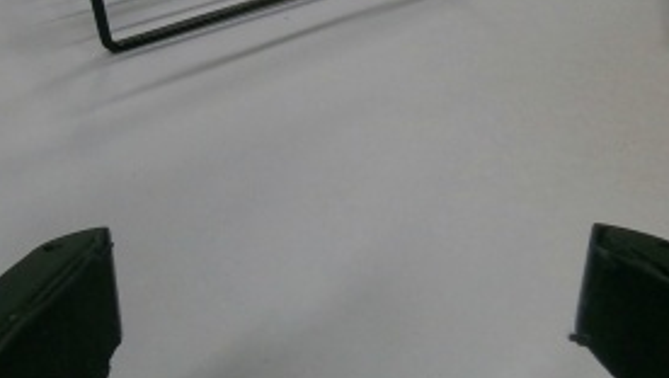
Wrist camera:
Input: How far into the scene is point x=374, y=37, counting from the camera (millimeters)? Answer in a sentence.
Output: The distance from the camera to point x=374, y=37 is 244 mm.
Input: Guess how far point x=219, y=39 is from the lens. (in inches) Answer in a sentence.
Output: The distance from the camera to point x=219, y=39 is 8.9 in.
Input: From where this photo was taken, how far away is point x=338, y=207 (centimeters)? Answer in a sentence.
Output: The depth of point x=338, y=207 is 17.6 cm.
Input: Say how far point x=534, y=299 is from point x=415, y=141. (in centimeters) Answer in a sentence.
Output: The distance of point x=534, y=299 from point x=415, y=141 is about 7.1 cm.
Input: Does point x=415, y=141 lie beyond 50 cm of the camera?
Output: No
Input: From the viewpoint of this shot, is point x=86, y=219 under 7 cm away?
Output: No
